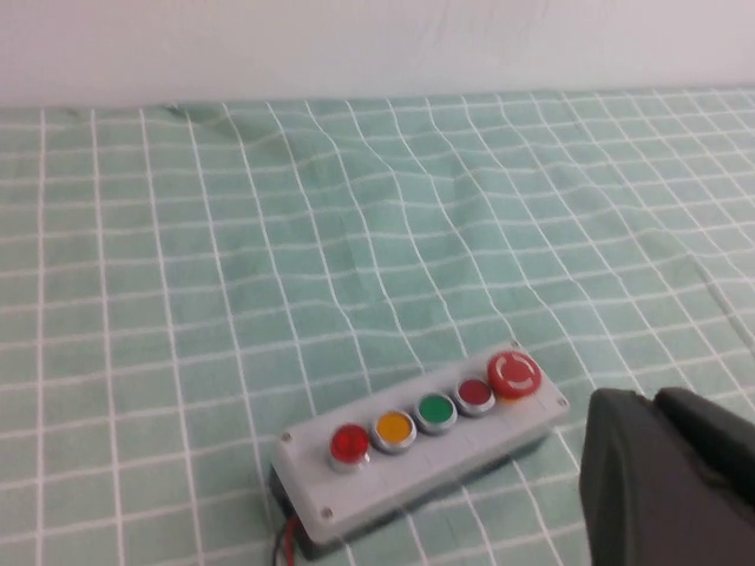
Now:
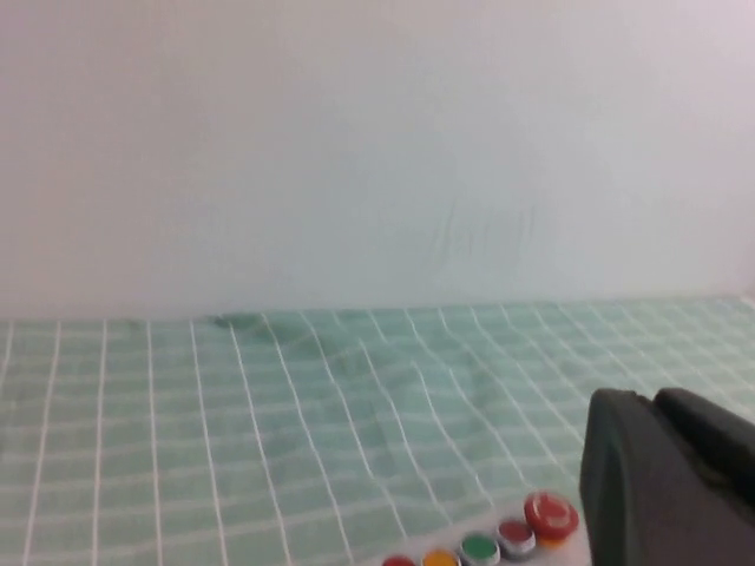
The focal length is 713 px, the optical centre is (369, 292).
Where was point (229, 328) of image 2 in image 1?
[186, 119]
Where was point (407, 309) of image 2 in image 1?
[388, 95]
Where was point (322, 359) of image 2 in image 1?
[291, 162]
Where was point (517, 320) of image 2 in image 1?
[510, 113]
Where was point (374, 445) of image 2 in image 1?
[341, 268]
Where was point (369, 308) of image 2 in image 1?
[345, 93]
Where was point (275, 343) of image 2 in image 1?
[238, 141]
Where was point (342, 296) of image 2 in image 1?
[314, 79]
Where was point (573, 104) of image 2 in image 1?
out of view
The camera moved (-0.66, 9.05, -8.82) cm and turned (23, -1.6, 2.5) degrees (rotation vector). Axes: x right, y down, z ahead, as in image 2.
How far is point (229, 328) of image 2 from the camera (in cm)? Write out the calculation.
Match in image 1: (186, 119)
Lens distortion: small
Without the rotation = (186, 119) rotated by (-23, 1.6, -2.5) degrees = (209, 417)
Parallax in y = 417 - 328 = 89 px
Pixels from centre = 417 - 292 = 125 px
Depth = (focal length × move down - pixels from centre × move ahead) / parallax = (713 × 9.05 - 125 × (-8.82)) / 89 = (6452.65 - (-1102.5)) / 89 = 7555.15 / 89 = 84.9 cm
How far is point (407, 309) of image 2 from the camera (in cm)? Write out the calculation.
Match in image 1: (388, 95)
Lens distortion: small
Without the rotation = (388, 95) rotated by (-23, 1.6, -2.5) degrees = (405, 385)
Parallax in y = 385 - 309 = 76 px
Pixels from centre = 385 - 292 = 93 px
Depth = (focal length × move down - pixels from centre × move ahead) / parallax = (713 × 9.05 - 93 × (-8.82)) / 76 = (6452.65 - (-820.26)) / 76 = 7272.91 / 76 = 95.7 cm
